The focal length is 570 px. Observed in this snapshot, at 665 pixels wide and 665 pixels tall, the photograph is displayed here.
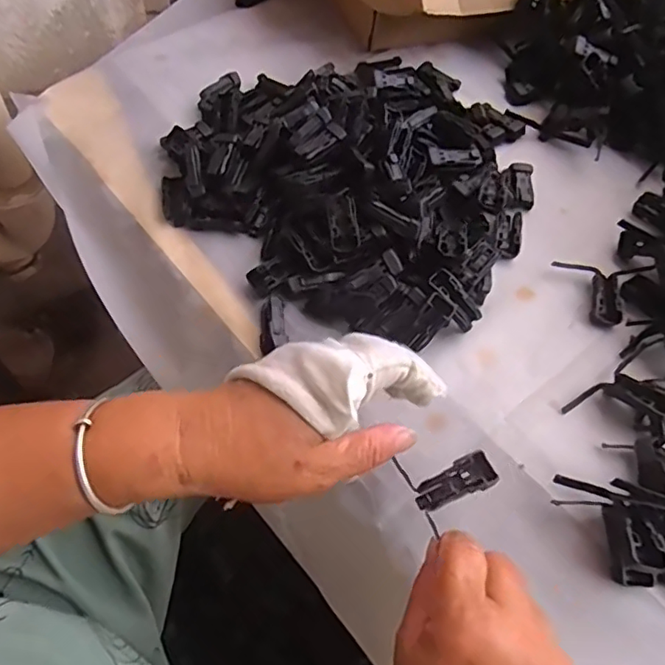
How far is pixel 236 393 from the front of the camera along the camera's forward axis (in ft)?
0.929

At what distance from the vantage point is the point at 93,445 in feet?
0.873

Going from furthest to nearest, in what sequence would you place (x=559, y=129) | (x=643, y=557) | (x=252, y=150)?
(x=559, y=129) → (x=252, y=150) → (x=643, y=557)

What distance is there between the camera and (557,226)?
0.493 metres

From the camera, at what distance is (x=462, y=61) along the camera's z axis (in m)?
0.601

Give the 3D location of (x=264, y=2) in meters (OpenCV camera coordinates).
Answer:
(-0.077, -0.371, 0.625)

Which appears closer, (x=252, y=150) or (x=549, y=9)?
(x=252, y=150)

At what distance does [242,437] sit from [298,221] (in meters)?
0.217

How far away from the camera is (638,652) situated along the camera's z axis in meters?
0.329

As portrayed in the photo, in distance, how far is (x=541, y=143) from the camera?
1.788 ft

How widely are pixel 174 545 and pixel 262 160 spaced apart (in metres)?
0.321

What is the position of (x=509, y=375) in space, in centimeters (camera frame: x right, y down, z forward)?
(12.8, 3.1, 41.6)

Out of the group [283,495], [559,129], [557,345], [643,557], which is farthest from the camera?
[559,129]

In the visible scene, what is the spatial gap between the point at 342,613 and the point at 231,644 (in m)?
0.151

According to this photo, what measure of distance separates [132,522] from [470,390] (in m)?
0.264

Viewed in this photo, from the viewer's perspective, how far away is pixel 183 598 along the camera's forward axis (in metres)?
0.494

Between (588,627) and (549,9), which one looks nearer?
(588,627)

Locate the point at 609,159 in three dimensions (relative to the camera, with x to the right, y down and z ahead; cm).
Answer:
(26.4, -16.5, 54.6)

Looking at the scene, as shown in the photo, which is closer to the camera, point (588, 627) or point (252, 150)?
point (588, 627)

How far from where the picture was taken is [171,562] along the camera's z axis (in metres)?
0.454

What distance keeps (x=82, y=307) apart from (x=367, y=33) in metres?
0.680

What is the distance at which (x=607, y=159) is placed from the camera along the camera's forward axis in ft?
1.789

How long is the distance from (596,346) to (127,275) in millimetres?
370
